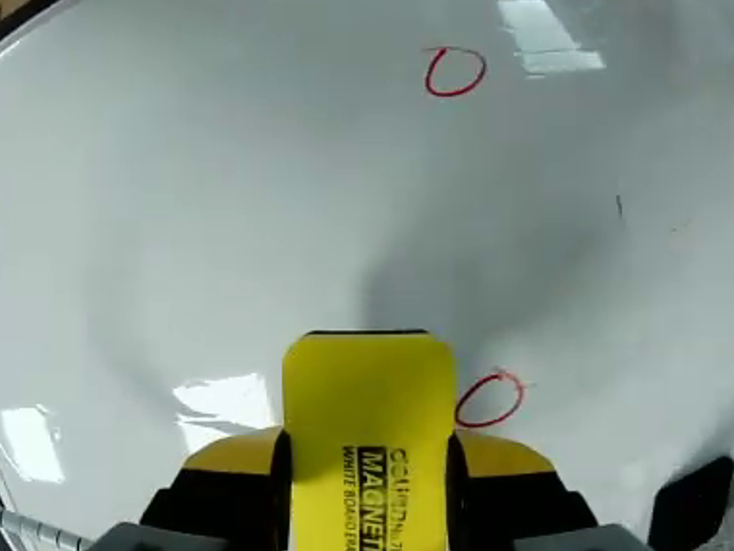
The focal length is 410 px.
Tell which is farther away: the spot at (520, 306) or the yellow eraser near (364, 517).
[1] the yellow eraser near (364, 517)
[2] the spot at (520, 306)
2
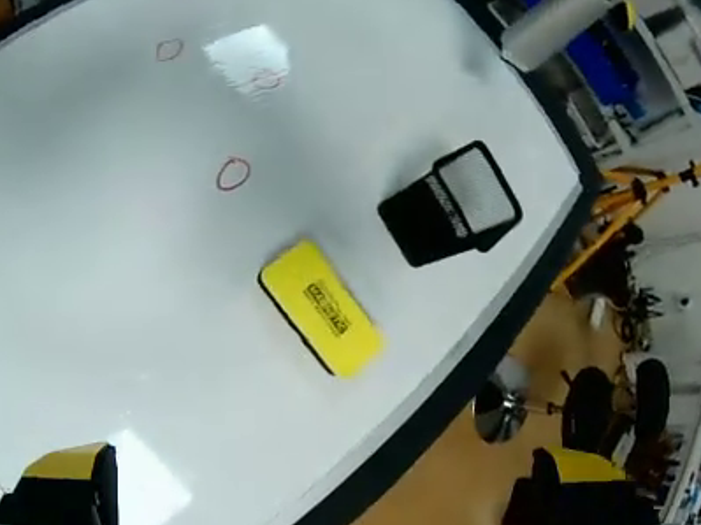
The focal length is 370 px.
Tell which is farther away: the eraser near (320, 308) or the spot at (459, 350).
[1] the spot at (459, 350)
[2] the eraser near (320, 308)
1
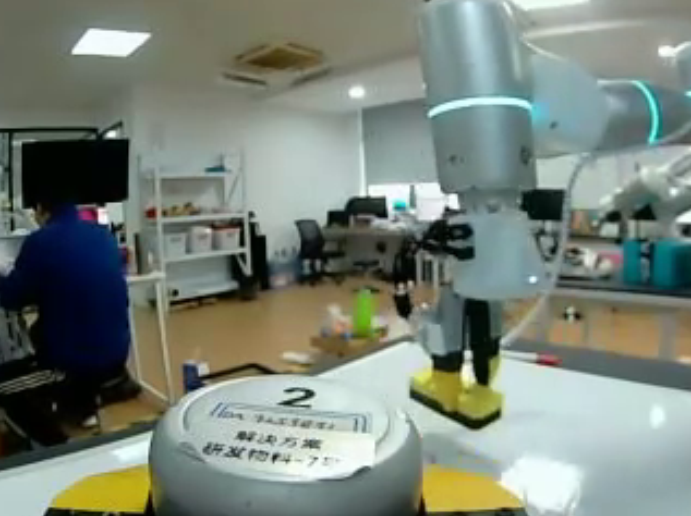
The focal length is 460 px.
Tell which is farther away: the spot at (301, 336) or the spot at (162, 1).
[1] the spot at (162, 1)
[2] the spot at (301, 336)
2
